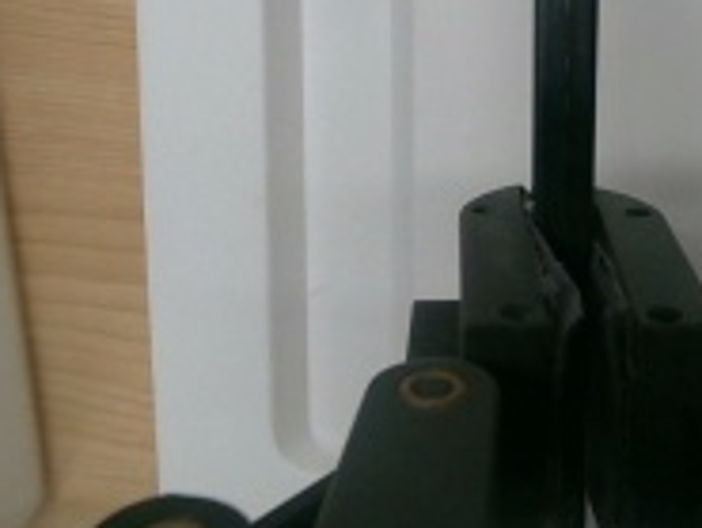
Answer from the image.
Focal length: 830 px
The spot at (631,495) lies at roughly 7 centimeters from the camera.
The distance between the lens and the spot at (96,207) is 28 centimeters.
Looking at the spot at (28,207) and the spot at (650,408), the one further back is the spot at (28,207).
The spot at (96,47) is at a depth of 27 centimeters.
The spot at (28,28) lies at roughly 29 centimeters from the camera.
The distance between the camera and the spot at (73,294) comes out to 30 centimeters.
